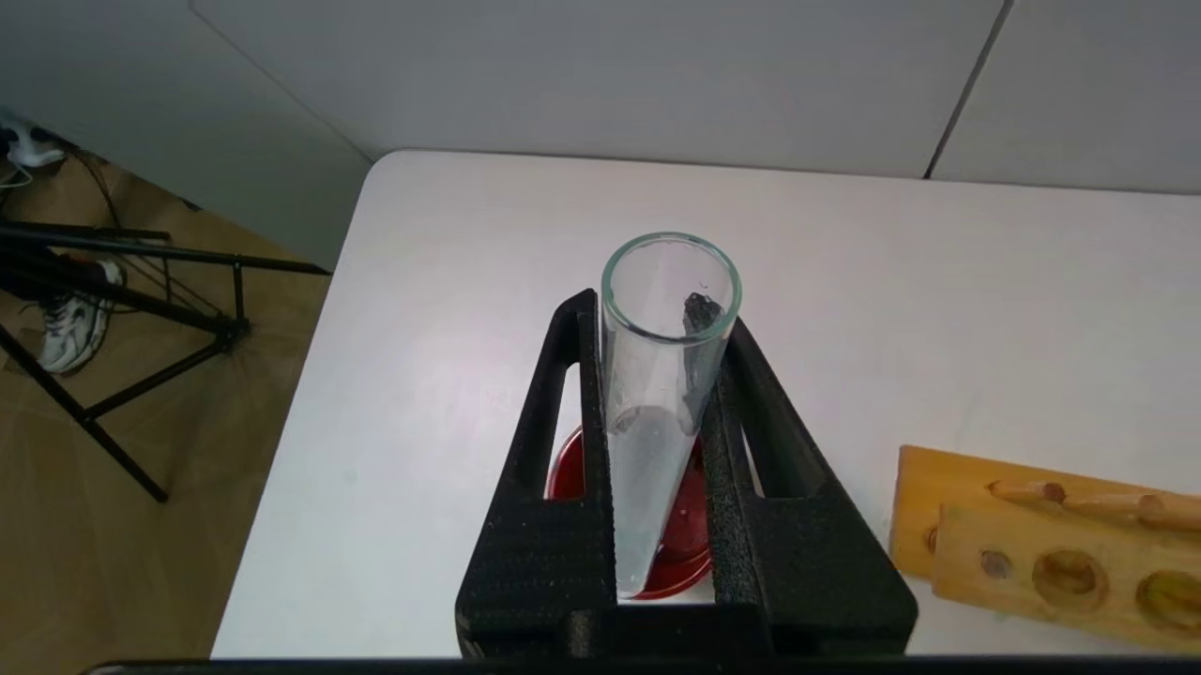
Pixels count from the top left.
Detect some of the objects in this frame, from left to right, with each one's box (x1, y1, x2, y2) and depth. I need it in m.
- white sneaker: [38, 261, 124, 373]; 1.579 m
- wooden test tube rack: [889, 446, 1201, 653]; 0.214 m

